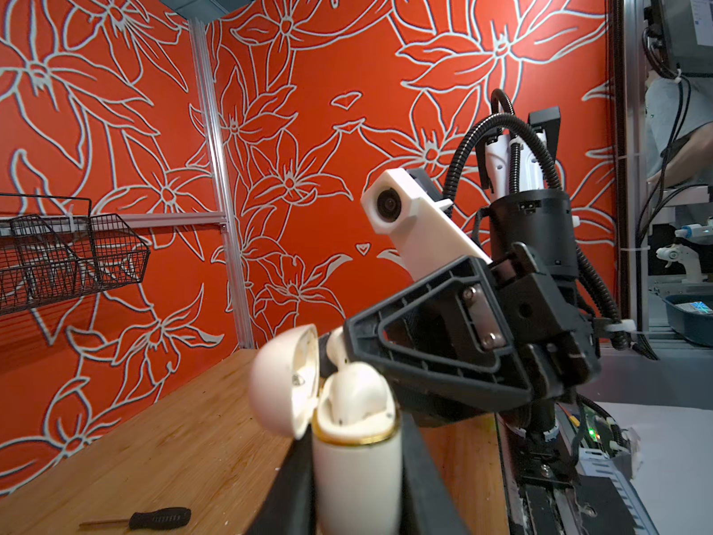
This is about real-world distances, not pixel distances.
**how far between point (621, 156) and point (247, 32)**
around 97.7 cm

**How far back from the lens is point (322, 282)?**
around 89.1 cm

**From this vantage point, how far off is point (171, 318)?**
around 77.2 cm

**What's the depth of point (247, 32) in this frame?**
around 83.7 cm

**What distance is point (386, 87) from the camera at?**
around 74.0 cm

